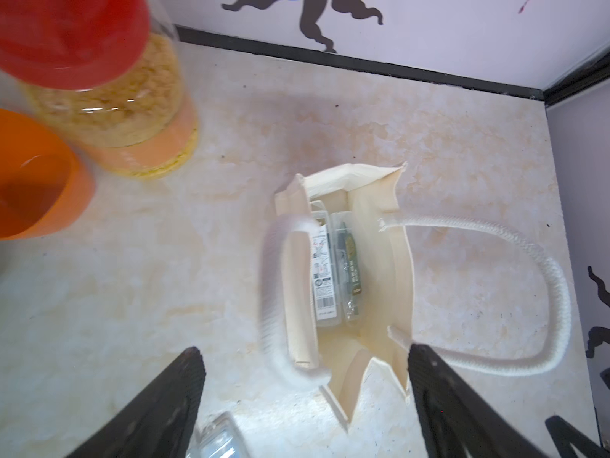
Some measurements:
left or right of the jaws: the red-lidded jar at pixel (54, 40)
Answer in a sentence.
To reach the red-lidded jar at pixel (54, 40), the hand has to go left.

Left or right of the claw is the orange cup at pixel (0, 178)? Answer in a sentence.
The side of the gripper that the orange cup at pixel (0, 178) is on is the left.

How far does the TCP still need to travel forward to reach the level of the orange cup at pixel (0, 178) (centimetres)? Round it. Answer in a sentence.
Ignoring sideways offset, the orange cup at pixel (0, 178) is ahead of the fingertips along the gripper's pointing direction by 21cm.

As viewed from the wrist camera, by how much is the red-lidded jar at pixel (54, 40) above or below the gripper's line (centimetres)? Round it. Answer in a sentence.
Measured in the wrist cam image, the red-lidded jar at pixel (54, 40)'s vertical distance from the end effector's aim line is 11cm up.

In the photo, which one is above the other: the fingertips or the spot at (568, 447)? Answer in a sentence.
In the photo, the fingertips are above the spot at (568, 447).

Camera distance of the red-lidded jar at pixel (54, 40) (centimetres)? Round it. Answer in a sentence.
Seen from the camera, the red-lidded jar at pixel (54, 40) lies at a depth of 15cm.

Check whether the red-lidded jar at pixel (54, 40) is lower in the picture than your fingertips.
No.

